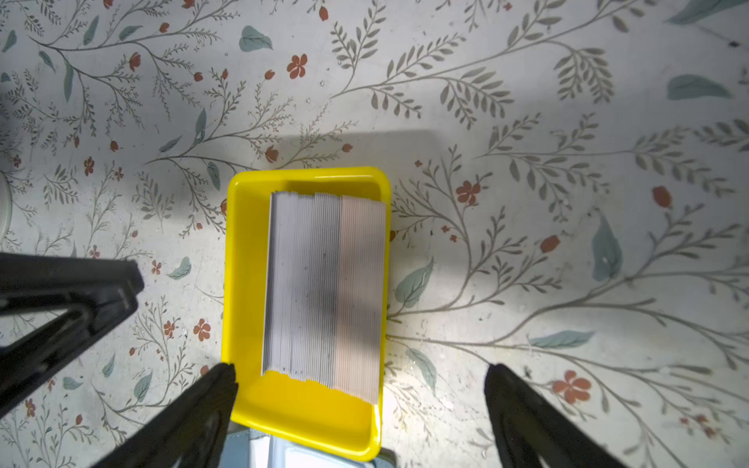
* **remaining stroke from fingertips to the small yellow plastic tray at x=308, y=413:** 0.9 inches
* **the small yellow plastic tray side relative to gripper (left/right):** left
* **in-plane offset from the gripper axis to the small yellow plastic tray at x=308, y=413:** 1.2 inches to the left and 2.4 inches down
